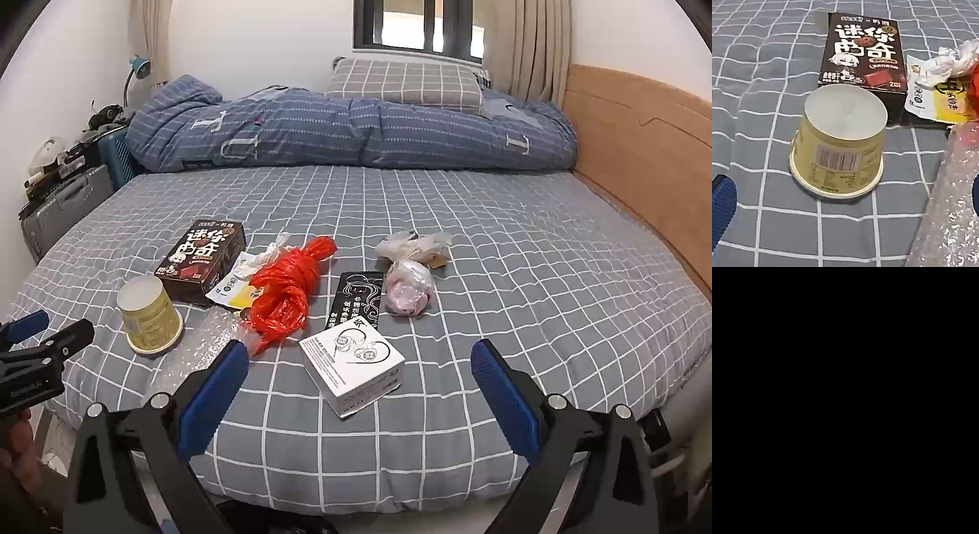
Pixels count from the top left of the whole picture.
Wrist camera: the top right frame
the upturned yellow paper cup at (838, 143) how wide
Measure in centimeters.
7.1 centimeters
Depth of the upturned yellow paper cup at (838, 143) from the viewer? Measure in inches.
8.1 inches
